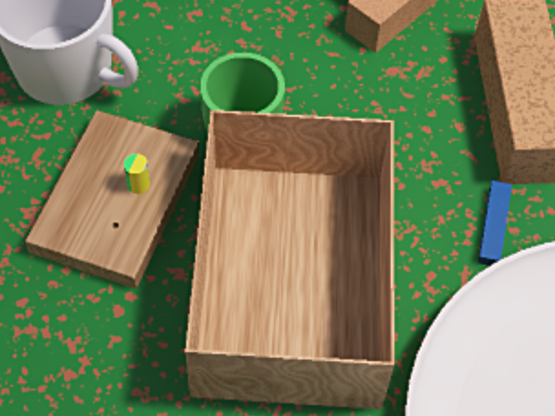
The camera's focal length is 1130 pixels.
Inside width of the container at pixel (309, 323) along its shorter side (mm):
119
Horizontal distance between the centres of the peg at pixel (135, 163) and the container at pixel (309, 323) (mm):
126
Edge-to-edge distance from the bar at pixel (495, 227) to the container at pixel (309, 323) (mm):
66
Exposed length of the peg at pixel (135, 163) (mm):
27
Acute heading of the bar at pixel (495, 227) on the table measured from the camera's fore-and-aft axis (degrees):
11
